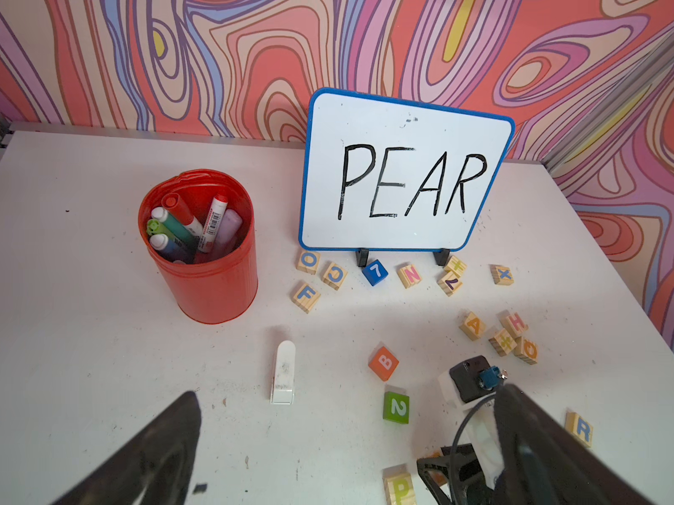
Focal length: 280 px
Question: How far in front of the end effector tip, along its axis, is the red cup near (212, 288)? Report lengths in cm.
Answer: 17.1

Question: How much should the hand move in the plane at right angles to the fingers to point right at the whiteboard near (383, 146)? Report lengths in cm. Count right and up as positive.
Answer: (+6.5, +3.1)

Question: Quick one: depth of the whiteboard near (383, 146)? Report lengths in cm.
Answer: 38.0

Question: In which direction and by how much should the end effector translate sideways to align with the red cup near (212, 288)? Report lengths in cm. Count right as positive.
Answer: -12.2

